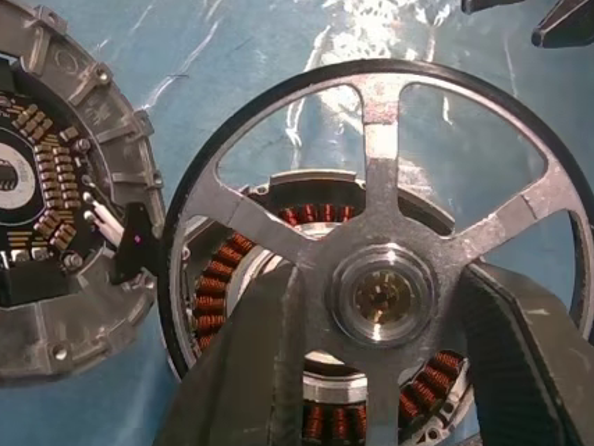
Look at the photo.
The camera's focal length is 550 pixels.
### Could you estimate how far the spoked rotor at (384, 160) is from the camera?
9.4 centimeters or so.

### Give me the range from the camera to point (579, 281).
That's 9.0 centimeters.

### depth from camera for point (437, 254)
Somewhere near 9.4 centimeters.

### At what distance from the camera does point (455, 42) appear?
Point (455, 42) sits about 29.8 centimeters away.

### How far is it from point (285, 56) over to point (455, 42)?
Roughly 9.8 centimeters.

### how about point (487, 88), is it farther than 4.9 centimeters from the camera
yes

